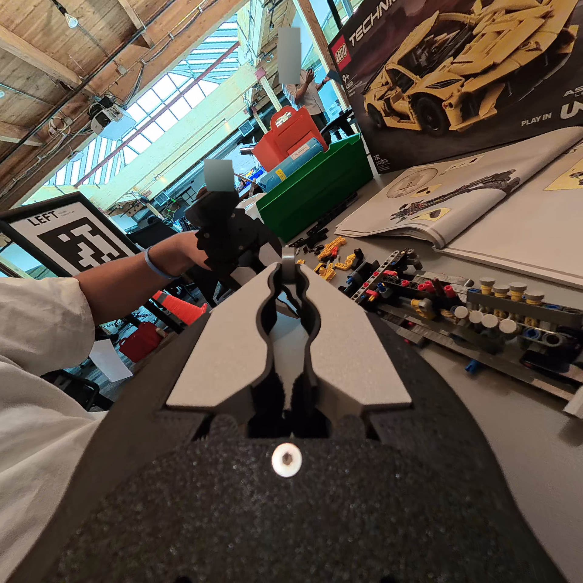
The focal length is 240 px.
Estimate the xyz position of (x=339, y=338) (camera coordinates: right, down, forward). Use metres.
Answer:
(0.017, 0.016, 0.084)

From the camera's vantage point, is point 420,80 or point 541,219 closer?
point 541,219

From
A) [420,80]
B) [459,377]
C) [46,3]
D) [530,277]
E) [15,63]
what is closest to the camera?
[459,377]

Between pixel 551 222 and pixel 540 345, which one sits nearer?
pixel 540 345

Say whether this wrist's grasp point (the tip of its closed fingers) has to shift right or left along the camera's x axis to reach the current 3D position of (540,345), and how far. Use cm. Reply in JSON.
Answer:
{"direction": "right", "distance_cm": 14.0}

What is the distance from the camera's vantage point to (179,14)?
3797 mm

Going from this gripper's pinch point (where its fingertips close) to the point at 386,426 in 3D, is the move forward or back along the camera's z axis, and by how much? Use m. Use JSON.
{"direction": "back", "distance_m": 0.093}

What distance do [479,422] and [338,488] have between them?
14.3 cm

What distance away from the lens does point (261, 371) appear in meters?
0.072

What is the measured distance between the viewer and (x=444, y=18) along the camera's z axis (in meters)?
0.307

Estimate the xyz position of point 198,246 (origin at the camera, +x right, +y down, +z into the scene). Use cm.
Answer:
(-11.1, -5.4, 29.4)

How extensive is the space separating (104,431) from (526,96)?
0.487 m

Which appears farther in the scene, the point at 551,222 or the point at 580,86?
the point at 580,86

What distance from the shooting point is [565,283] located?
0.167 m

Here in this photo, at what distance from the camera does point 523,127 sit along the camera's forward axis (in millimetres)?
318

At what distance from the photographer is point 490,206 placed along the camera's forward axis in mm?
254

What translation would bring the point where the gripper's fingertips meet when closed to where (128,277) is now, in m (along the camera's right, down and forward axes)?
(-0.249, -0.007, 0.223)

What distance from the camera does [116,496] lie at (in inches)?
1.76

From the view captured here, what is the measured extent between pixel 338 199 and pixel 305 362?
0.580 metres

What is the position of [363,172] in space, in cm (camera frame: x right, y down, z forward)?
(16.7, -27.9, 57.2)

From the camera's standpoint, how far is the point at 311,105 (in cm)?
280.7

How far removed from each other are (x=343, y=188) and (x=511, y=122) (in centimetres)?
30.8

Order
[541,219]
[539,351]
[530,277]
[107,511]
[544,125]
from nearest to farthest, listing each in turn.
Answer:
[107,511] → [539,351] → [530,277] → [541,219] → [544,125]

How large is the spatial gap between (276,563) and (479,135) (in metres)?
0.508

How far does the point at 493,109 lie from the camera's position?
1.077ft

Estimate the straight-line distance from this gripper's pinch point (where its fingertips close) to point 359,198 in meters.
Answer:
0.459

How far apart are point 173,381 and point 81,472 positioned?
2.4cm
